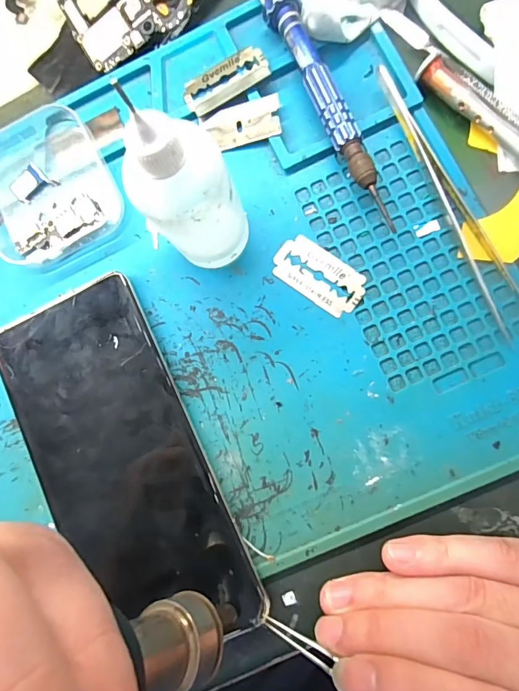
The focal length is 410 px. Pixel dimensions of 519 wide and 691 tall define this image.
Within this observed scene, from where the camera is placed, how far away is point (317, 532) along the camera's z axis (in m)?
0.17

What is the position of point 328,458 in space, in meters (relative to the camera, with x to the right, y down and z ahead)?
(0.030, 0.049, 0.176)

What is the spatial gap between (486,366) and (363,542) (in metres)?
0.09

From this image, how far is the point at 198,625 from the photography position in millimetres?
132

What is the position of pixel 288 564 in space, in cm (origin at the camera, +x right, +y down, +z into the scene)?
(1.2, 9.3, 17.3)

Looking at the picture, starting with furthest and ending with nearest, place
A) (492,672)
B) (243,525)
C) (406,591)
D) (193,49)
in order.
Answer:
(193,49) > (243,525) > (406,591) > (492,672)

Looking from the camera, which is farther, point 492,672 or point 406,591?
point 406,591

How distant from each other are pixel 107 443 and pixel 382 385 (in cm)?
12.3

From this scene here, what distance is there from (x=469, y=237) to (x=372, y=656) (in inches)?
6.55

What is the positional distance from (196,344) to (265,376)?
0.116ft

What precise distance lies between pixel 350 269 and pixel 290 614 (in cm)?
15.0

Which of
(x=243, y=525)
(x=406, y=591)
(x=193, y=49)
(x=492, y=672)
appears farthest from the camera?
(x=193, y=49)

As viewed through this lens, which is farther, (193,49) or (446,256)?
(193,49)

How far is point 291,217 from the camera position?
7.51 inches

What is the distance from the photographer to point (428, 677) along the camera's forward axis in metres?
0.13

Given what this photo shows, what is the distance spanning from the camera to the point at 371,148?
0.622ft

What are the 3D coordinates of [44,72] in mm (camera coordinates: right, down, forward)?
(-112, -143, 215)

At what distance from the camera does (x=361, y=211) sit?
18.7 cm

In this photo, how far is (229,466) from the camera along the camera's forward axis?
0.596 feet

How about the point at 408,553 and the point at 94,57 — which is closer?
the point at 408,553

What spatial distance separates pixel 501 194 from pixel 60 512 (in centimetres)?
24.1

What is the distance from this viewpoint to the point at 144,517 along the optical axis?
0.17 metres

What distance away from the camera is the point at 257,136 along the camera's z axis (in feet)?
0.64
